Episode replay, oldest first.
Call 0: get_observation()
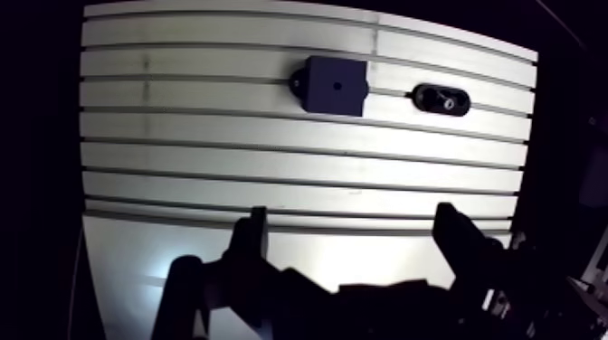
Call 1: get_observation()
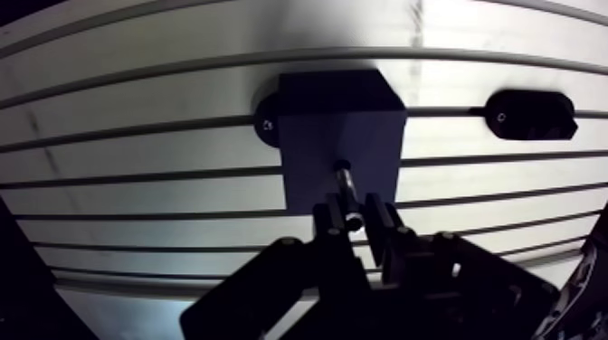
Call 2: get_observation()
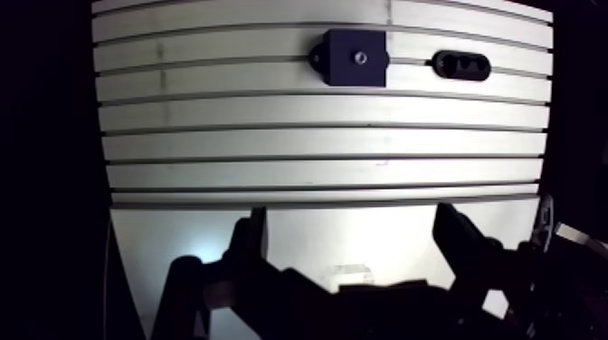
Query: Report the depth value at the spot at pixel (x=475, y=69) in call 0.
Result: Depth: 0.503 metres.
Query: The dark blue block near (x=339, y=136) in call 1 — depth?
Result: I'd estimate 0.198 metres.
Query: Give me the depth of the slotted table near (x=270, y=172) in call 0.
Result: The camera is 0.531 metres from the slotted table near (x=270, y=172) in call 0.
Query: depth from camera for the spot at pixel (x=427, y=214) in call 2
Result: Approximately 0.550 metres.
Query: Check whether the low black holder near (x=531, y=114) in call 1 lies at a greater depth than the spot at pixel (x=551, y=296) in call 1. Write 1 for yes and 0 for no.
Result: 1
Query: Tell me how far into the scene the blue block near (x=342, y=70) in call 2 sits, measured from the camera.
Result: Roughly 0.424 metres from the viewpoint.
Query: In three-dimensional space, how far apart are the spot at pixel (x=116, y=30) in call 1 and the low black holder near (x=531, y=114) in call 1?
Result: Around 0.337 metres, point to point.
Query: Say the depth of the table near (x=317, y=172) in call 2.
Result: Roughly 0.539 metres from the viewpoint.
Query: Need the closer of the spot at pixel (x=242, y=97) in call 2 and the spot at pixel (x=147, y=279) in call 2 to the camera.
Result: the spot at pixel (x=242, y=97) in call 2
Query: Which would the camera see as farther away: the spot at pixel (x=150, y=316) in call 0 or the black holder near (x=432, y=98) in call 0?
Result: Farther: the spot at pixel (x=150, y=316) in call 0
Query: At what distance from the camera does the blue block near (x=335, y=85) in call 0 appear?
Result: Maybe 0.440 metres.
